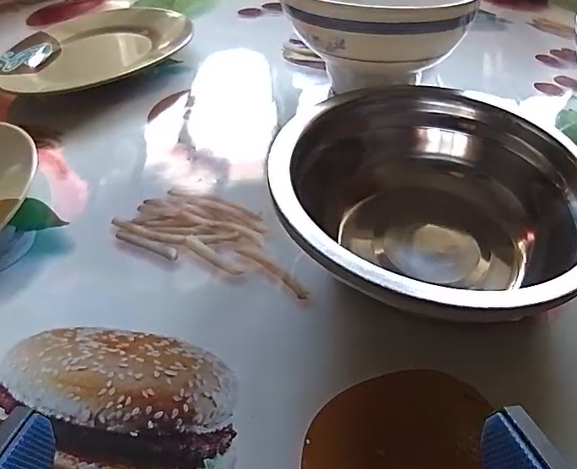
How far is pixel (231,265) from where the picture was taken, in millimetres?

~201 millimetres

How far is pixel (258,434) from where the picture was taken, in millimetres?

~149 millimetres

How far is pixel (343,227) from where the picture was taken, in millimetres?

~211 millimetres

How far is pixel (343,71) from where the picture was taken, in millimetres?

~274 millimetres

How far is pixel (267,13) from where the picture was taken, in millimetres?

~411 millimetres

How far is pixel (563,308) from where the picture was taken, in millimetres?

~181 millimetres

